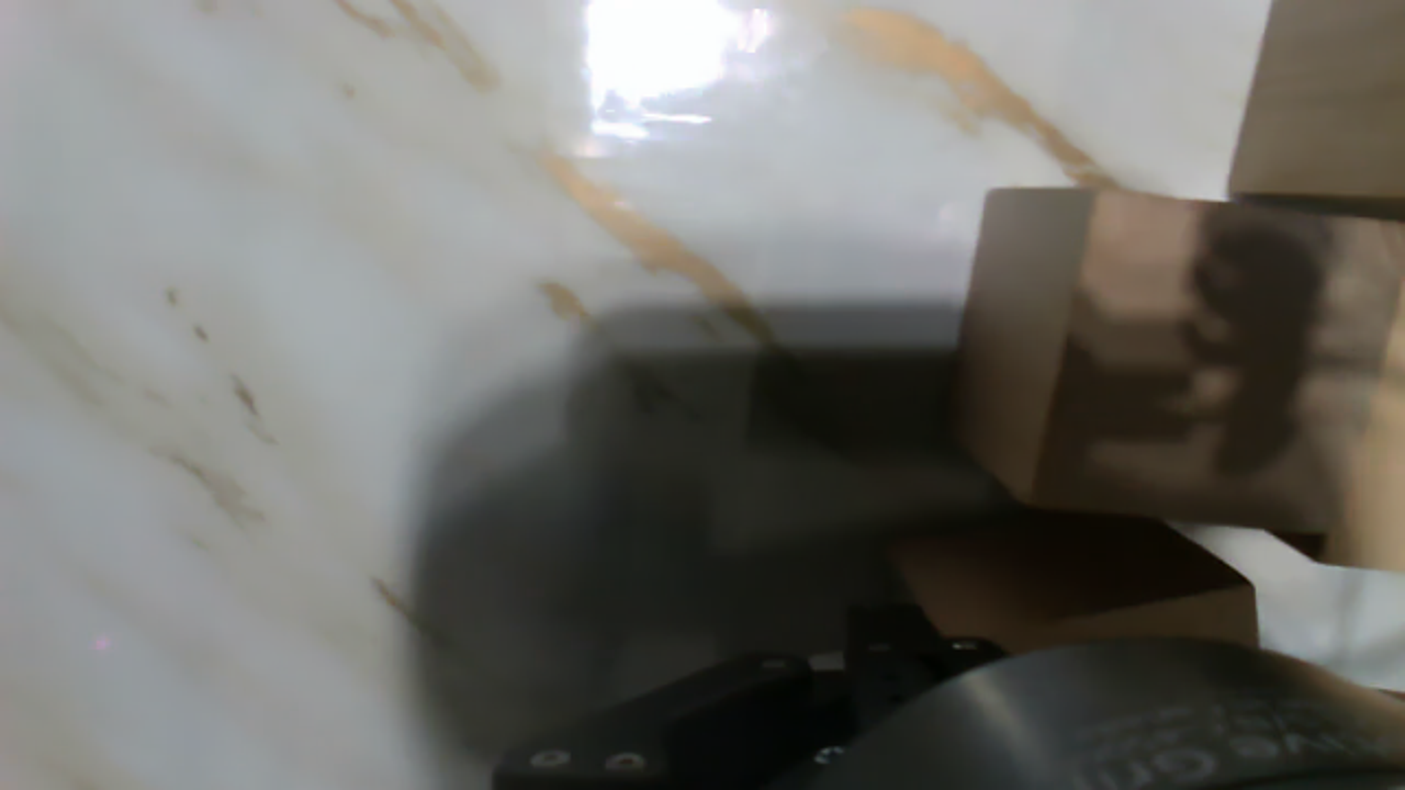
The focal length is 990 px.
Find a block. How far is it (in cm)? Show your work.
Location: (1182, 360)
Opposite edges: (1174, 518), (1212, 202)
Size in the image = √((1212 - 1174)² + (518 - 202)²) = 318 px
Real size ≈ 5.7 cm
Distance = focal length · real size / size in the image = 990 · 5.7 / 318 = 17.7 cm
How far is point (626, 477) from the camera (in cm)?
23.9
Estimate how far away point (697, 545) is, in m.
0.243
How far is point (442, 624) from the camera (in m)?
0.245
